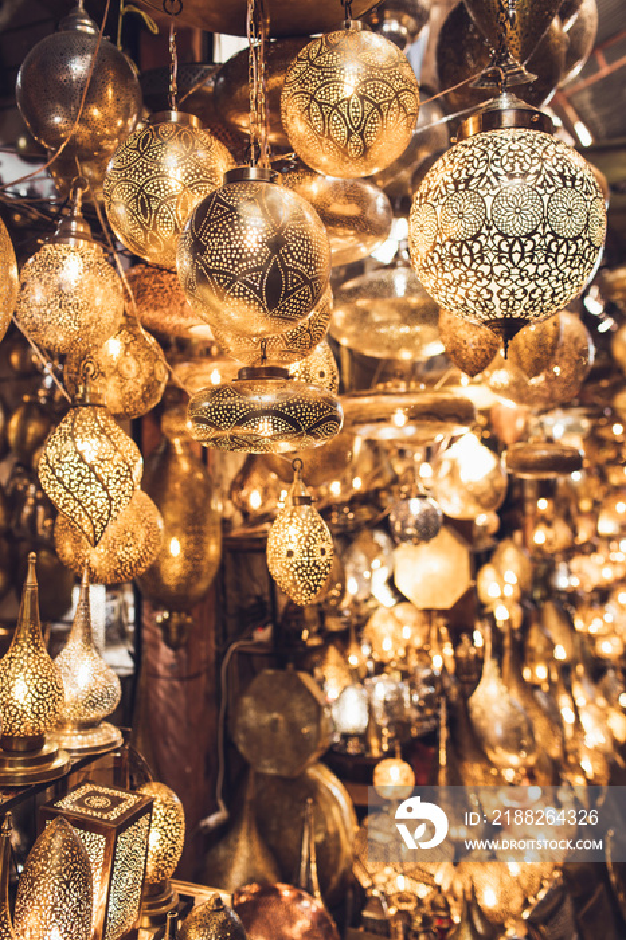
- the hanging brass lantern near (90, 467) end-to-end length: 25 centimeters.
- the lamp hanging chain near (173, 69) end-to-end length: 15 centimeters.
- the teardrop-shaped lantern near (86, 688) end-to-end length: 33 centimeters.
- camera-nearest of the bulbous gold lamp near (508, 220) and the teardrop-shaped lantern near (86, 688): The bulbous gold lamp.
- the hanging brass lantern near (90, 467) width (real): 17 centimeters.
